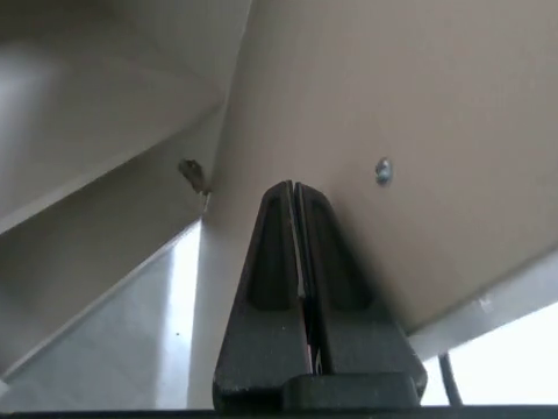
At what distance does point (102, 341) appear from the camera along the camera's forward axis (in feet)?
2.103

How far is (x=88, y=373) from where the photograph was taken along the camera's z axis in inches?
24.05

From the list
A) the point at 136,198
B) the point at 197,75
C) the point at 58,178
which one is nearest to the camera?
the point at 58,178

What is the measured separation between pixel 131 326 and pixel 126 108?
0.417 m

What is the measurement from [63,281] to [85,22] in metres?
0.371

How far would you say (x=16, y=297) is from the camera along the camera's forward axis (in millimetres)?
518

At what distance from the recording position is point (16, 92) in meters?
0.393

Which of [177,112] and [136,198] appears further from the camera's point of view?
[136,198]

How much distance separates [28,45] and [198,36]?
0.202 m

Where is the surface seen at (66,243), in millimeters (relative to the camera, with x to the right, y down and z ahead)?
(-339, 54, 585)

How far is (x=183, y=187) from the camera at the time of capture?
0.654 m

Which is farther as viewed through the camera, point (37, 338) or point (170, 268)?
point (170, 268)

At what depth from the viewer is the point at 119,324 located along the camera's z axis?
66.4 centimetres

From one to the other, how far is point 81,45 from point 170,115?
0.154 meters

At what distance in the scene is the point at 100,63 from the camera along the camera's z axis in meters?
0.455

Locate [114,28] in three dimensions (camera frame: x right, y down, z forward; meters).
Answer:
(-0.223, -0.244, 0.499)

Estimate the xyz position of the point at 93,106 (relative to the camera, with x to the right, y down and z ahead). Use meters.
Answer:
(-0.208, -0.116, 0.414)

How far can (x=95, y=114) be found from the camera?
409mm

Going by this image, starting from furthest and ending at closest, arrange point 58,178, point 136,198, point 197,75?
point 136,198 > point 197,75 > point 58,178

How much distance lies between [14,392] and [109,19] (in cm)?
58.3

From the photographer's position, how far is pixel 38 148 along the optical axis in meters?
0.362

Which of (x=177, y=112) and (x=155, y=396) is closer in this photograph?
(x=177, y=112)

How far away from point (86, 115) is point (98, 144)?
0.142ft
